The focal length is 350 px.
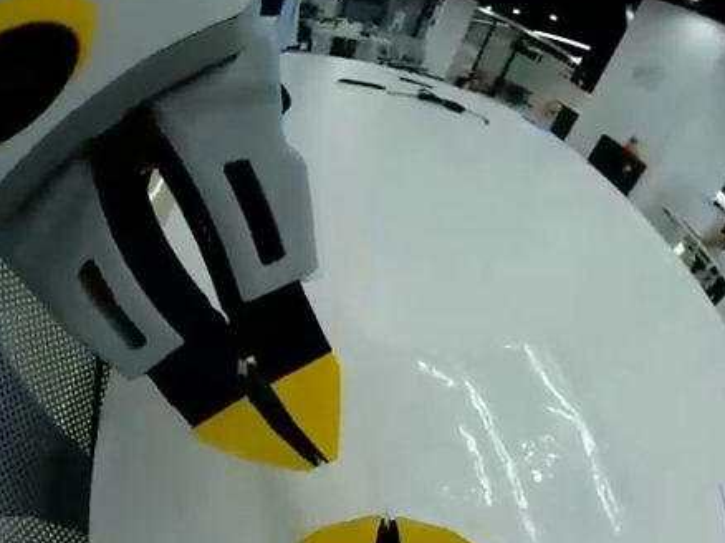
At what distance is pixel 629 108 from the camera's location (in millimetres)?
1763

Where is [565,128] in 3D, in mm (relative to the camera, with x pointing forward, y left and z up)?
(2351, -1585, 1265)

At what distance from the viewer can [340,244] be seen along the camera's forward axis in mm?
293

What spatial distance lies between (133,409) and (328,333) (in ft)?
0.428

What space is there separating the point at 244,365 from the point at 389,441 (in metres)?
0.115

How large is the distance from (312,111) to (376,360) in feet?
1.579

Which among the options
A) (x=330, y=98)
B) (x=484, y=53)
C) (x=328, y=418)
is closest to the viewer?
(x=328, y=418)

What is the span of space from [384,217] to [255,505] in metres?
0.274

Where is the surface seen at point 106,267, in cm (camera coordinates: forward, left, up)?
(7.1, 6.4, 0.5)

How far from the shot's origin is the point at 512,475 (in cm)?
17.2

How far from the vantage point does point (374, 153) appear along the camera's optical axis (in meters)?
0.464

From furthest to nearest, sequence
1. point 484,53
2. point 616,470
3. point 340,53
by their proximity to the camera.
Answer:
point 484,53 > point 340,53 > point 616,470

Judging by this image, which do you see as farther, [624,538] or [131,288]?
[624,538]

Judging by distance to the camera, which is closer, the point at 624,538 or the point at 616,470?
the point at 624,538

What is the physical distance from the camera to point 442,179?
457 mm

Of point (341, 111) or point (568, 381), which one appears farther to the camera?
point (341, 111)

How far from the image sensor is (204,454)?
0.479 feet

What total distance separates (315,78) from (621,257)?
0.777 metres

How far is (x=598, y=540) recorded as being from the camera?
141 mm

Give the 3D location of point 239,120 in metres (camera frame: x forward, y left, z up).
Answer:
(0.069, 0.027, 0.035)

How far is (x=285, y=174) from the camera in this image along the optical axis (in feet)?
0.257

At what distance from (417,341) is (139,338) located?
0.610 ft

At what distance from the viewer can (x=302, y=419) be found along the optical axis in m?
0.100
